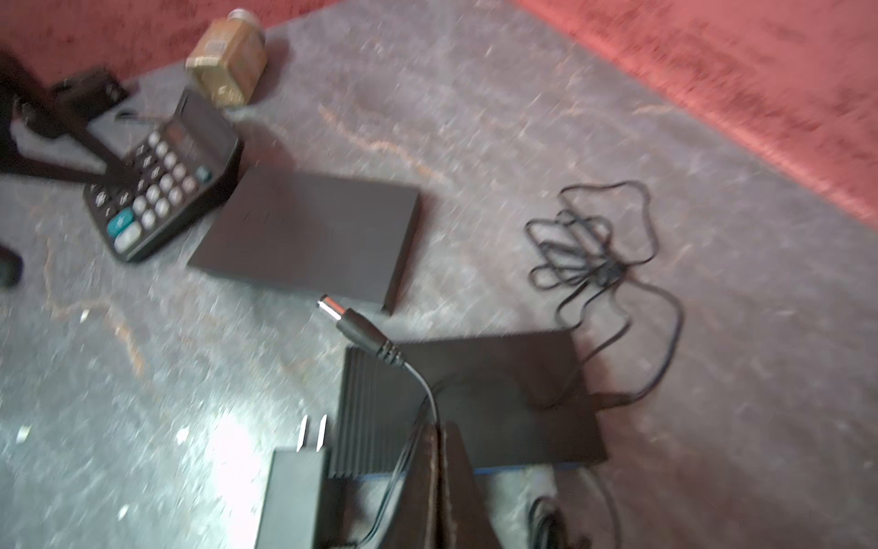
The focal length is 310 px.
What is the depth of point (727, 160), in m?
0.275
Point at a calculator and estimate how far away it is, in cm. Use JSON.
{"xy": [184, 161], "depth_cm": 29.1}
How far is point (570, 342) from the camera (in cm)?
18.6
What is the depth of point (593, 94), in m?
0.331
